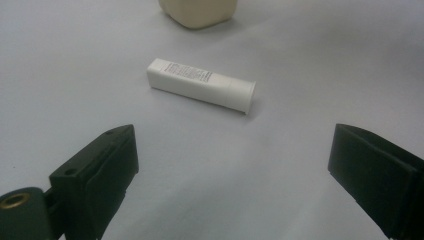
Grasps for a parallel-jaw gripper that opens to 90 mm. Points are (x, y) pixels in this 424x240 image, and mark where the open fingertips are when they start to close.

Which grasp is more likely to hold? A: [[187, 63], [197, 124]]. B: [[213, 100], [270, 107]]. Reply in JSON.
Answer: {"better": "A", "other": "finger_hits_object"}

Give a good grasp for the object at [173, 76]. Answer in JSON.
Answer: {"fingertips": [[199, 122], [201, 67]]}

